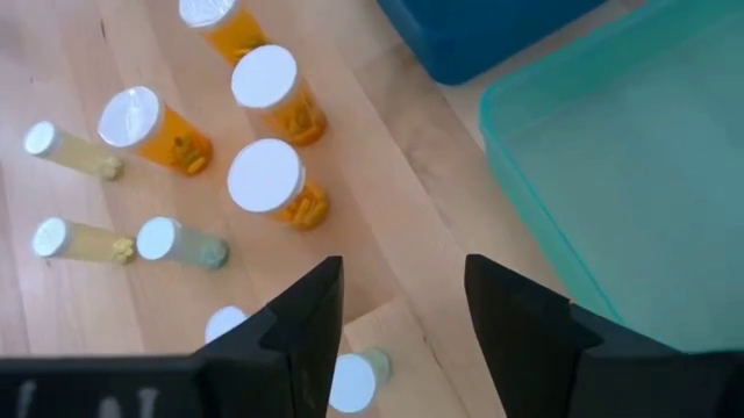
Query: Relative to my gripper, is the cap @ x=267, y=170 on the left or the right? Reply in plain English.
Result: In the photo, the cap @ x=267, y=170 is found to the left of the gripper.
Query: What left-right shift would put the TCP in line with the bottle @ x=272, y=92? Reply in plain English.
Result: Taken left-right from the claw, the bottle @ x=272, y=92 is located 6.9 centimetres left.
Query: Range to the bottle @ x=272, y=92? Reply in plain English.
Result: The distance from the camera to the bottle @ x=272, y=92 is 22.1 centimetres.
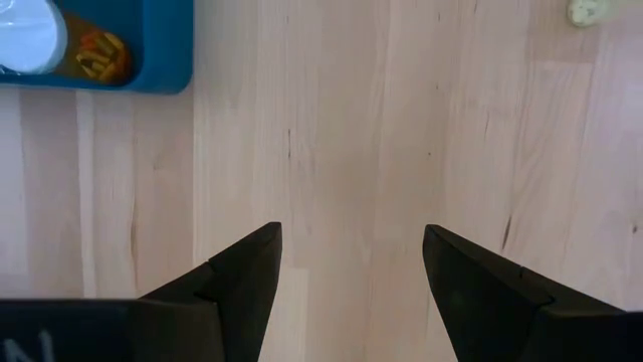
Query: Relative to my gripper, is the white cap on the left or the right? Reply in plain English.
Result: In the photo, the white cap is found to the left of the gripper.
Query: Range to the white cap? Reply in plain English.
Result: The distance from the camera to the white cap is 17.5 centimetres.
